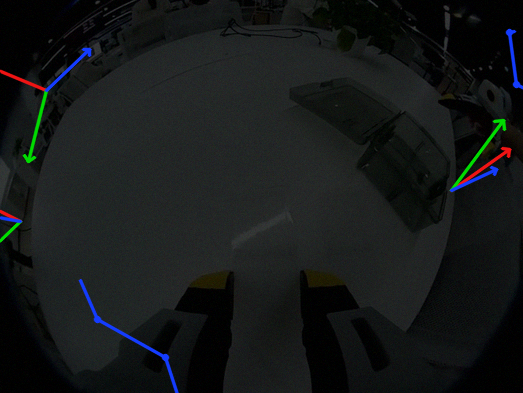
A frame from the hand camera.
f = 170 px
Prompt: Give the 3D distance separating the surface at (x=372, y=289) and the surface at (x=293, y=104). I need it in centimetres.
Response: 24.6

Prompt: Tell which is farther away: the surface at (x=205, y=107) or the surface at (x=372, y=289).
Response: surface at (x=205, y=107)

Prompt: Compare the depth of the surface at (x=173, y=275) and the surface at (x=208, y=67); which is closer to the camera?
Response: surface at (x=173, y=275)

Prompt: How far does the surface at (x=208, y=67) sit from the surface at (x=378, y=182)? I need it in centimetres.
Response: 37.9

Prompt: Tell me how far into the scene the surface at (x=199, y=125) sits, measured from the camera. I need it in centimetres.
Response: 19.1

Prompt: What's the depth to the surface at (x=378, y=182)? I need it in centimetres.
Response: 16.7

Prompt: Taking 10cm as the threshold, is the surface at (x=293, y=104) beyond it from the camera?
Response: Yes.

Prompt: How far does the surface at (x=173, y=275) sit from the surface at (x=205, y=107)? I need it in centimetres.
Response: 21.2

